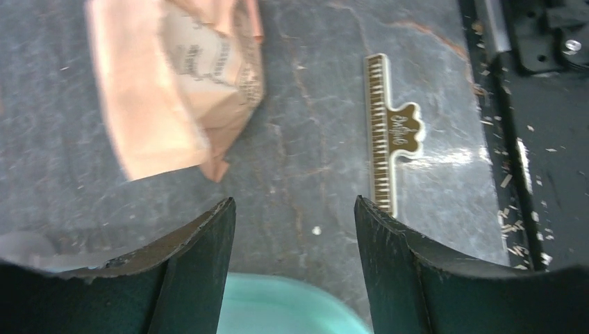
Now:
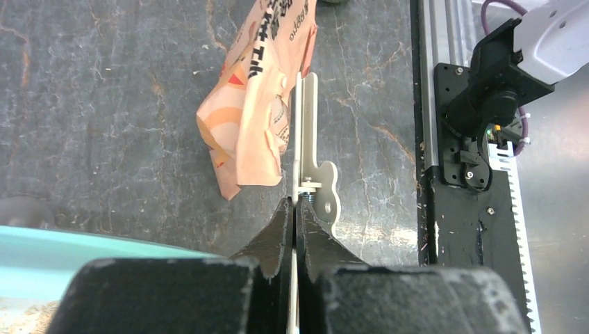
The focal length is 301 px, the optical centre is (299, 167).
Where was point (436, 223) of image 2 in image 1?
[520, 141]
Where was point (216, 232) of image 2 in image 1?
hidden
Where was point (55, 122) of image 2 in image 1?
[35, 144]
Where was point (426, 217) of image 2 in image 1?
[503, 135]
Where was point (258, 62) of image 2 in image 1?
out of view
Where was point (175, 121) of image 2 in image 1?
hidden
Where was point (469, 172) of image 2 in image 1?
[571, 42]
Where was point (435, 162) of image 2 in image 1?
[503, 46]
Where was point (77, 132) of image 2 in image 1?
[55, 148]
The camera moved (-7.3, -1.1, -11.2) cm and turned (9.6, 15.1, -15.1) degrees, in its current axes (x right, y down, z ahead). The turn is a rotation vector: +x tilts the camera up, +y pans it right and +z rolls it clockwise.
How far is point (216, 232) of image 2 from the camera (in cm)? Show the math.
Match in image 1: hidden, so can't triangulate
Estimated depth ≈ 35.9 cm
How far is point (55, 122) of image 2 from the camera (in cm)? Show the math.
Match in image 1: (35, 144)
Lens distortion: small
Without the rotation = (35, 144) rotated by (-9.6, -15.1, 15.1) degrees = (-127, 93)
Shift in x = -127 − 55 = -182 px
Pixels from centre = -127 − 299 = -426 px
Depth = (focal length × move right − pixels from centre × move ahead) ÷ shift = (301 × (-7.3) − (-426) × (-11.2)) ÷ (-182) = (-2197.3 − 4771.2) ÷ (-182) = -6968.5 ÷ (-182) = 38.3 cm
